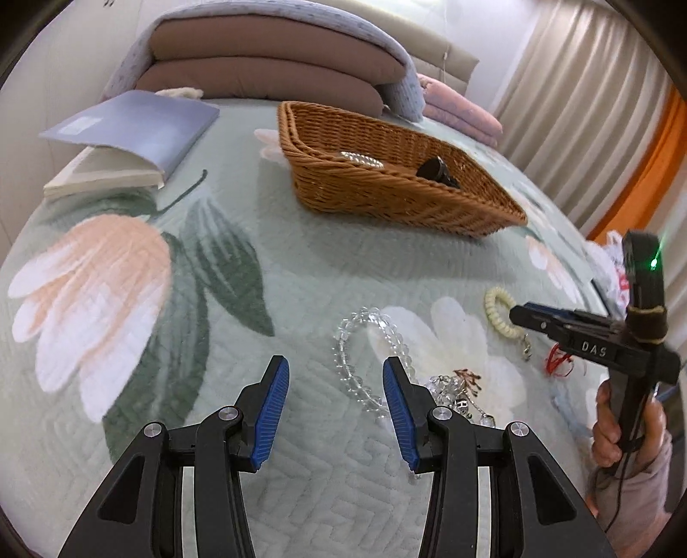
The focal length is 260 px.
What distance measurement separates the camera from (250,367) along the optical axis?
0.126m

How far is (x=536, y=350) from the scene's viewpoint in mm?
203

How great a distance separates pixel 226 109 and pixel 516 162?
208.4 centimetres

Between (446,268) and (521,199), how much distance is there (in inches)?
23.37

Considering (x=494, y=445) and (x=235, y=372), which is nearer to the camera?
(x=494, y=445)

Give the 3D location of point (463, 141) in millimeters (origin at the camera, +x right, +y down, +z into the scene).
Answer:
(527, -642, 897)

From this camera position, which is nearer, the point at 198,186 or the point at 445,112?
the point at 198,186

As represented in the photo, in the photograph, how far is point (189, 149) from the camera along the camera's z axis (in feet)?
0.790

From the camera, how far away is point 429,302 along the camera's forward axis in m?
0.194

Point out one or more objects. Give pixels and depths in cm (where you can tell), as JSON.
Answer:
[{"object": "clear crystal bracelet", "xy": [369, 356]}, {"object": "blue book", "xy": [141, 123], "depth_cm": 19.2}]

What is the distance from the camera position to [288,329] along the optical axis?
0.146 metres

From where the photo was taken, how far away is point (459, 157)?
33.5 cm

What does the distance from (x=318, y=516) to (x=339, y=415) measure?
0.054m

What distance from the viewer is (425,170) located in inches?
10.36

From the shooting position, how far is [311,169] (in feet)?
0.535

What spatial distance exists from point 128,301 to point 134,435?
78 mm

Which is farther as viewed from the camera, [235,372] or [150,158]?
[150,158]

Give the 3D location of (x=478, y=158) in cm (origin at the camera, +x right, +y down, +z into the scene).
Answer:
(47.5, -46.1, 72.8)
